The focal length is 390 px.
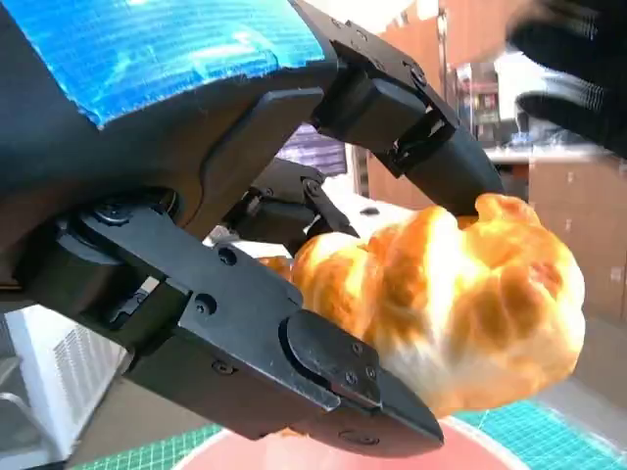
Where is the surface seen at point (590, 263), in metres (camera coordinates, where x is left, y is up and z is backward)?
(-1.350, -0.128, -1.847)

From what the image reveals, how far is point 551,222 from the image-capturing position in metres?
2.09

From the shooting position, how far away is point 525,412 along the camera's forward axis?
361mm

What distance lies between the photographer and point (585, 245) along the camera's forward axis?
6.142 ft

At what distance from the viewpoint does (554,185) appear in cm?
206.7

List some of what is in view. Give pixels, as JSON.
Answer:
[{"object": "bread", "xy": [446, 298]}]

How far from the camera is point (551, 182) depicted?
2.09 m

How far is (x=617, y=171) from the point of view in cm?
171.1

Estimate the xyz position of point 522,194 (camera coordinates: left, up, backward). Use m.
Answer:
(-1.302, 0.267, -2.361)

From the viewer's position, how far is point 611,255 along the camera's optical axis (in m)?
1.74

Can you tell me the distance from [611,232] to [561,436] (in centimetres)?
183.1

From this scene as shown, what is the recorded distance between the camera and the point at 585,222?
187.2 centimetres
